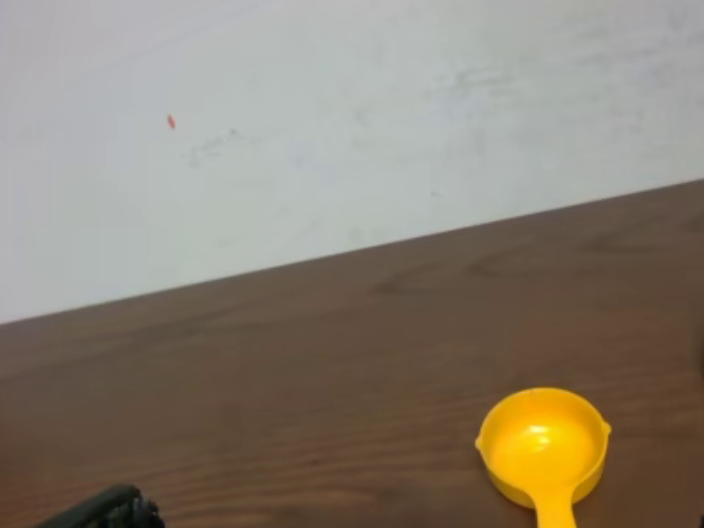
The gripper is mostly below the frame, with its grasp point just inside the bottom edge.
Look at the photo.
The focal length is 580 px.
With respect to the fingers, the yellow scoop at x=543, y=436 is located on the right.
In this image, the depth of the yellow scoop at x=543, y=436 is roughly 32.3 cm.
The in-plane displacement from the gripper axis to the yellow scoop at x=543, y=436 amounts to 6.1 cm to the right and 12.9 cm down.
